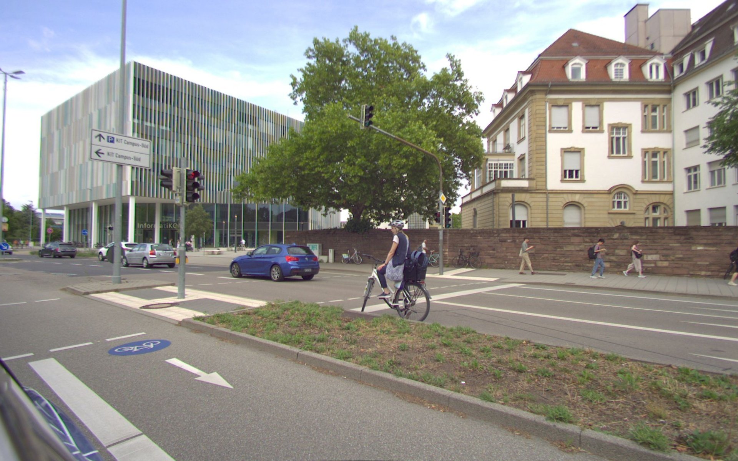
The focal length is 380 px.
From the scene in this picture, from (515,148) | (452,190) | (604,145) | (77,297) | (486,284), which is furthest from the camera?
(515,148)

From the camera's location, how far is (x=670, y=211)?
33.3 metres

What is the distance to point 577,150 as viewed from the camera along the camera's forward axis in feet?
111

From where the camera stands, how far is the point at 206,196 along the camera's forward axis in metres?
67.5

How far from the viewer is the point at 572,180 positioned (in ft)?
111

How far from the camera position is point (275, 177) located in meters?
23.0

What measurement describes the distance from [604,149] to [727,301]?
26340mm

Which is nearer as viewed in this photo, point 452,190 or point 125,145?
point 125,145

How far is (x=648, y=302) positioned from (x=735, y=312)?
1674mm

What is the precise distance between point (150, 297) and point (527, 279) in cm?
1433

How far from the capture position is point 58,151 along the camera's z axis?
77.0 m

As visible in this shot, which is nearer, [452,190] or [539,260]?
[539,260]

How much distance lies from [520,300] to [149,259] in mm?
19850

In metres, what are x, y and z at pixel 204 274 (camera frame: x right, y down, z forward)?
(-7.51, 2.08, 18.13)

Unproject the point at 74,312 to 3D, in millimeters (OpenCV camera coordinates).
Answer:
(-5946, 1662, 7889)

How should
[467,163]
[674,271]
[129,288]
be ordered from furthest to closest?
1. [467,163]
2. [674,271]
3. [129,288]

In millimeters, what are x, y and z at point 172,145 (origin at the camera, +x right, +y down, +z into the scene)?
(-31273, -13308, 62685)

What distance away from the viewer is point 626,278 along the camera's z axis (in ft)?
54.7

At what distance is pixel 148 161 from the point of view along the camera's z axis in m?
13.0

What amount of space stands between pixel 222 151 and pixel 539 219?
56985 millimetres

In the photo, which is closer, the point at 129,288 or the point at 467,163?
the point at 129,288

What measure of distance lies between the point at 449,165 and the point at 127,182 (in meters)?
52.7

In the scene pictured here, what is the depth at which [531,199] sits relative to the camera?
33.7 m
